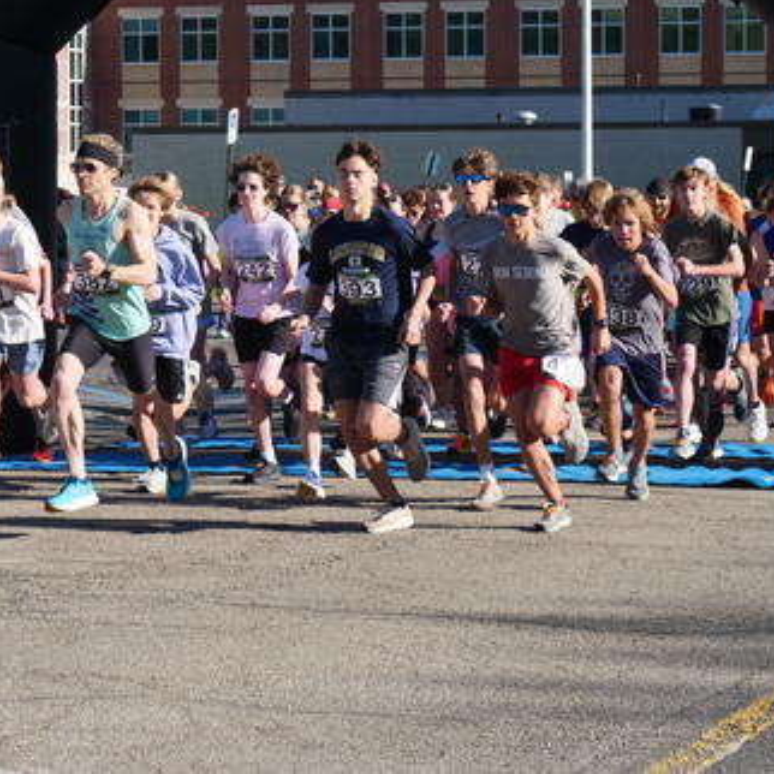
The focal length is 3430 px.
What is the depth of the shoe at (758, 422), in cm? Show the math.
Opposite edges: (761, 401), (761, 443)
Actual span across the line of sight ≈ 25.6 cm
Span in the image = 443 − 401 = 42 px
Depth = focal length × actual span ÷ span in the image = 3430 × 25.6 ÷ 42 = 2090.7 cm
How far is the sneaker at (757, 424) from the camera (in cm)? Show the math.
Opposite edges: (759, 401), (759, 443)
Actual span across the line of sight ≈ 25.3 cm
Span in the image = 443 − 401 = 42 px
Depth = focal length × actual span ÷ span in the image = 3430 × 25.3 ÷ 42 = 2066.2 cm
